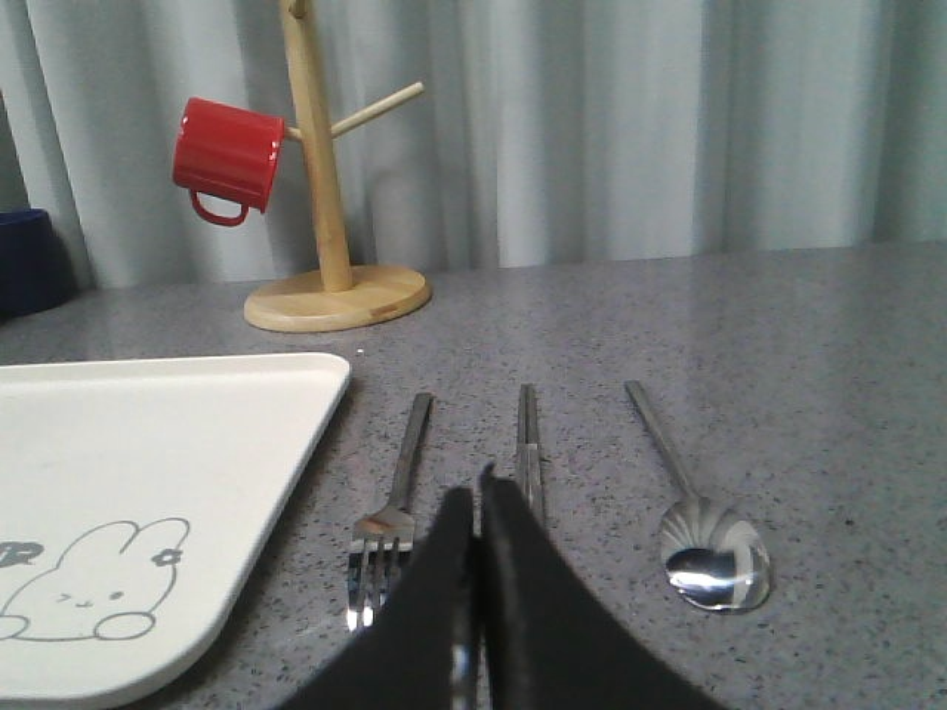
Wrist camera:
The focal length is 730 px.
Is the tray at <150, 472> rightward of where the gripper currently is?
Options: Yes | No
No
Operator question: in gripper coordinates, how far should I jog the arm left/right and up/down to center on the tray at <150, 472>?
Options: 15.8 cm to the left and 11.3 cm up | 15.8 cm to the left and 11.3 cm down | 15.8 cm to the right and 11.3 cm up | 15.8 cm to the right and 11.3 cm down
15.8 cm to the left and 11.3 cm down
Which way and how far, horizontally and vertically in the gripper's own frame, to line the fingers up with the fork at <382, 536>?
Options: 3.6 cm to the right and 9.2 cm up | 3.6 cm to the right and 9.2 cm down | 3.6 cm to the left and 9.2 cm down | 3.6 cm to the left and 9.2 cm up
3.6 cm to the left and 9.2 cm down
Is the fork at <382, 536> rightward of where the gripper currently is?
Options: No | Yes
No
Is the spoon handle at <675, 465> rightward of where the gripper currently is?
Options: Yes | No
Yes
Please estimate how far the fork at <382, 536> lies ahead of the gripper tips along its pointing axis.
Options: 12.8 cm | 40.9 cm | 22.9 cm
12.8 cm
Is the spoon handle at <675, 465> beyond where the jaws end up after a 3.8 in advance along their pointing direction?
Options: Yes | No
Yes
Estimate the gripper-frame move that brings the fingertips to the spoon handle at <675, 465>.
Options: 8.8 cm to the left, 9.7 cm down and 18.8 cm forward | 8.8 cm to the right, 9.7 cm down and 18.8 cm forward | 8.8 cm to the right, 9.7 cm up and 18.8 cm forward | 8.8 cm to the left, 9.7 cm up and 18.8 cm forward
8.8 cm to the right, 9.7 cm down and 18.8 cm forward
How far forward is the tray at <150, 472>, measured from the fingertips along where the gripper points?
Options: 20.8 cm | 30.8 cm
20.8 cm
